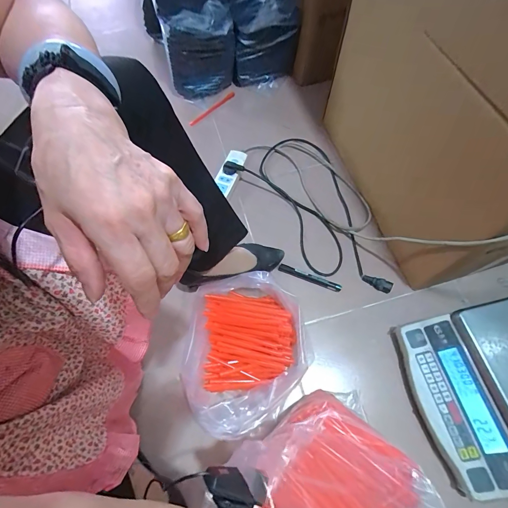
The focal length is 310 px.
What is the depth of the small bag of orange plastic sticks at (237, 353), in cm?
59.0
